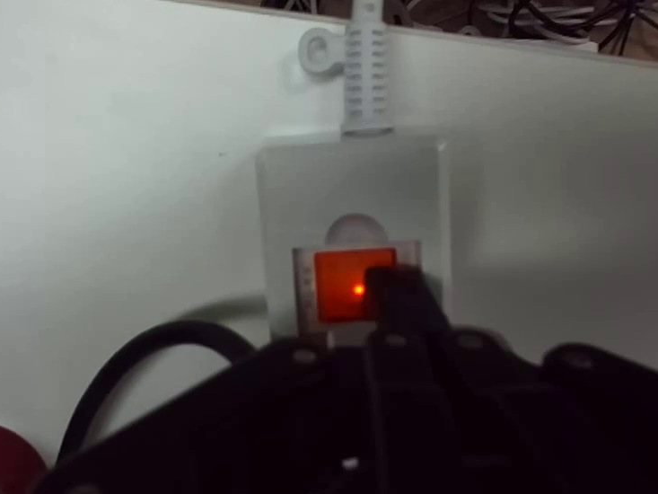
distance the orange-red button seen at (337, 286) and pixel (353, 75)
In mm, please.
about 59 millimetres
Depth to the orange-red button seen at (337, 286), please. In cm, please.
about 19 centimetres
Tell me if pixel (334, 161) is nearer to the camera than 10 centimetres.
no
